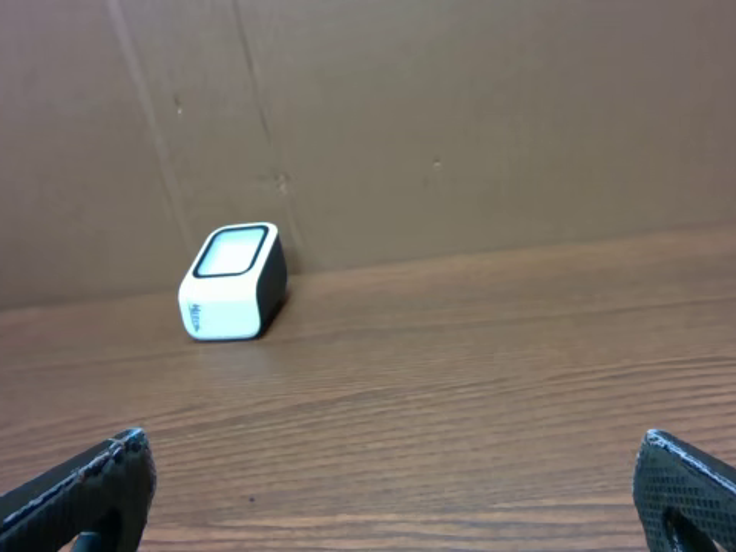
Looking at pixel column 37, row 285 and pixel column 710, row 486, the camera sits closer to pixel column 710, row 486.
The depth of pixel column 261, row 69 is 0.57 m.
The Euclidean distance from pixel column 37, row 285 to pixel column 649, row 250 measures 0.81 m.
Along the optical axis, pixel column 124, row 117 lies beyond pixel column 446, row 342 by 0.15 m.
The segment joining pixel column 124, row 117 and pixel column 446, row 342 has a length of 0.47 m.
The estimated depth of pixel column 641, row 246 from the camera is 0.56 m.
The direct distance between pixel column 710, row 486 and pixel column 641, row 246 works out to 0.56 m.
